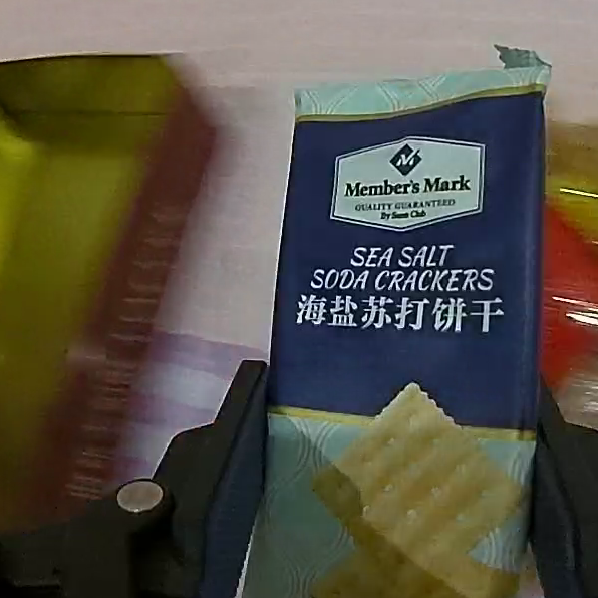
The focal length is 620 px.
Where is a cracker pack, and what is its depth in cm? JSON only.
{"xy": [388, 544], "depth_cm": 8.8}
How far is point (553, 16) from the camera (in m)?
0.256
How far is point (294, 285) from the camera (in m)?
0.107
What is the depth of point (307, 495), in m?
0.095
